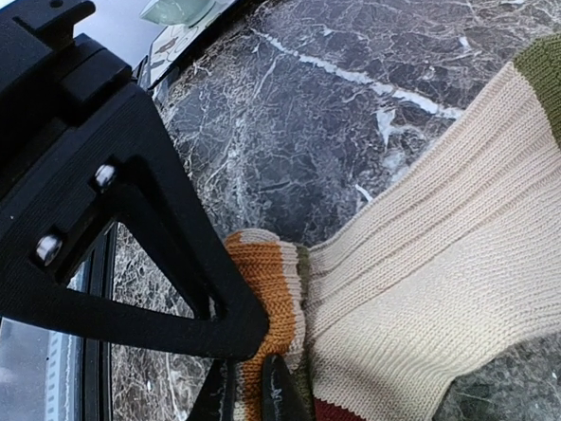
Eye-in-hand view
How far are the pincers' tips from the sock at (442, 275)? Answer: approximately 6 cm
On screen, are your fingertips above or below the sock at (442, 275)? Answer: below
